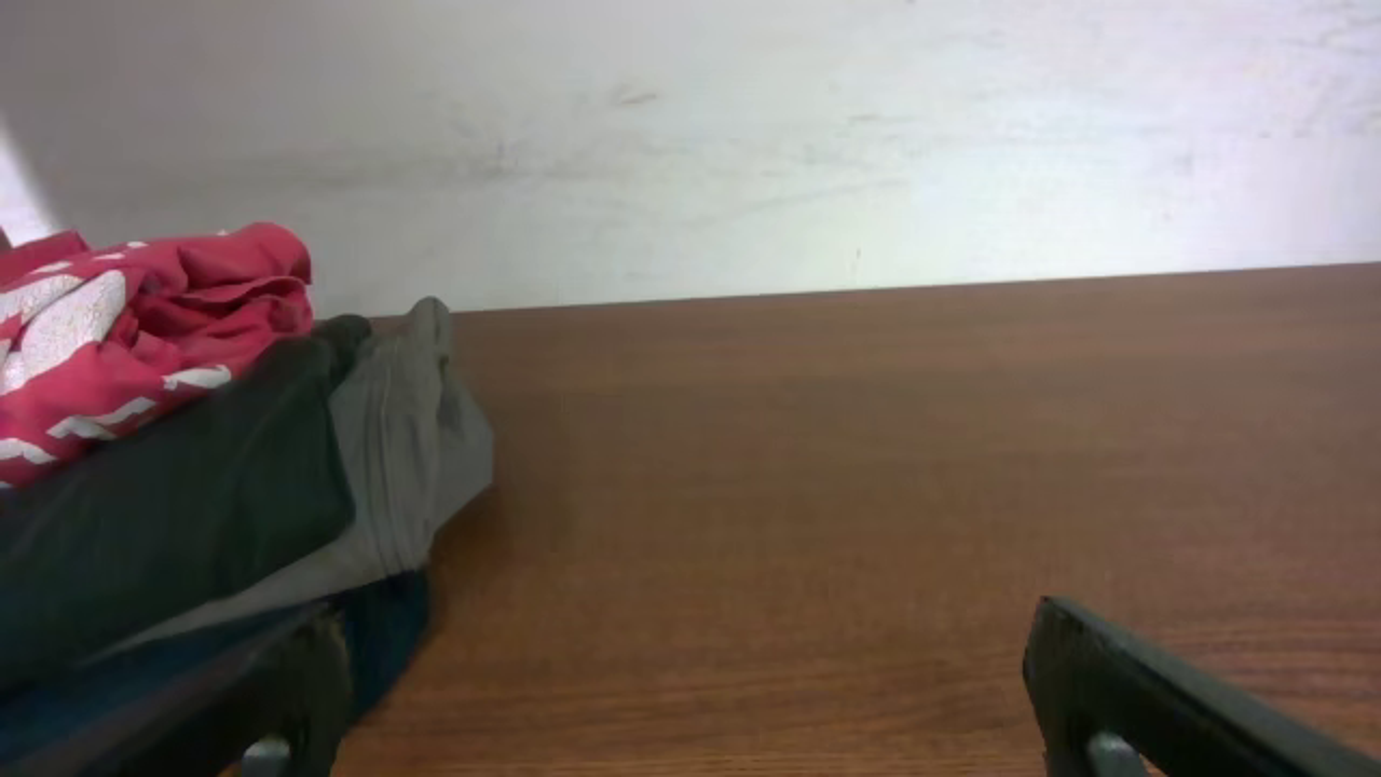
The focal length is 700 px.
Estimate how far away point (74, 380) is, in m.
0.232
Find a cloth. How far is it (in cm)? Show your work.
Location: (203, 499)
Opposite edges: (143, 430), (233, 593)
Apparent span = sqrt((233 - 143)^2 + (593 - 430)^2) = 186 px
Actual span: about 6.9 cm
Distance = focal length * actual span / apparent span = 700 * 6.9 / 186 = 26.0 cm
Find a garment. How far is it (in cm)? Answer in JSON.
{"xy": [415, 434], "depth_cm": 31.9}
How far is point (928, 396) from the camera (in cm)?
46.9
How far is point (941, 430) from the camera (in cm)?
43.3
